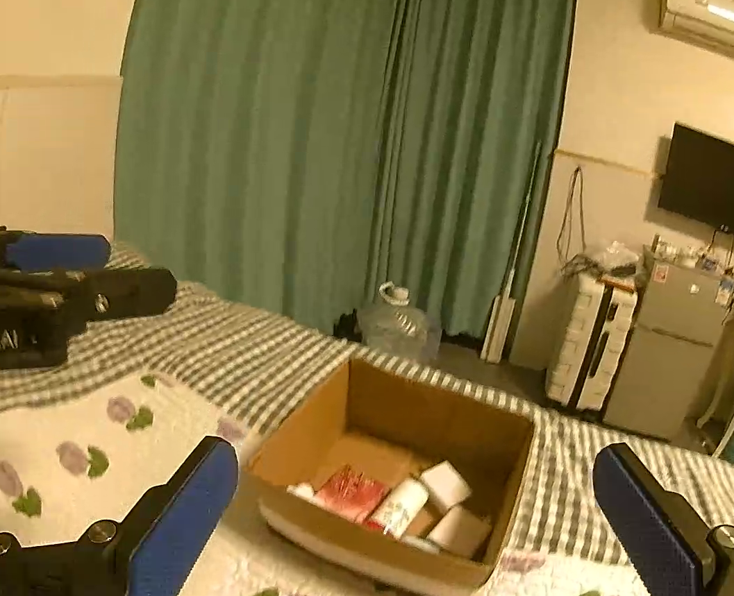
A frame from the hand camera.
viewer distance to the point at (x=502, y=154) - 7 feet
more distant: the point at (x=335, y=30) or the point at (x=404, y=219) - The point at (x=404, y=219)
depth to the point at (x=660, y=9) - 5 feet
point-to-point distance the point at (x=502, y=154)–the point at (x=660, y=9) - 4 feet
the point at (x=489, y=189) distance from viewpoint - 7 feet
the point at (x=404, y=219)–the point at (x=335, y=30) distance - 4 feet
